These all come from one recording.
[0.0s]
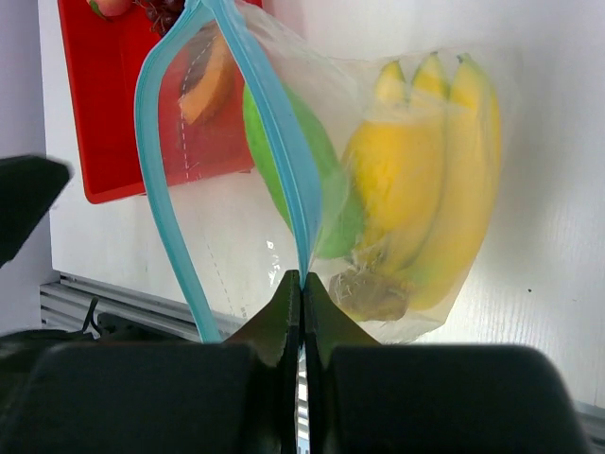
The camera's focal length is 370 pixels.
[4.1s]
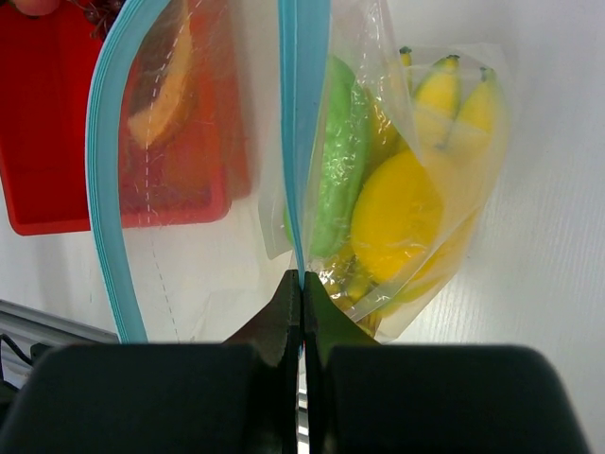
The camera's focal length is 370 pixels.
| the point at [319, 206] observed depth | 24.8 centimeters |
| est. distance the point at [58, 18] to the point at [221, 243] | 34.3 centimeters |
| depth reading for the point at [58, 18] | 44.4 centimeters |
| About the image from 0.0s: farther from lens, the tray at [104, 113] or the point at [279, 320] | the tray at [104, 113] |
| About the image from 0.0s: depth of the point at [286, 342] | 7.9 centimeters |
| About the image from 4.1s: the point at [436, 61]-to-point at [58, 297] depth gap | 23.2 centimeters |
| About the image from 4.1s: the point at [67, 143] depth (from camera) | 46.0 centimeters |
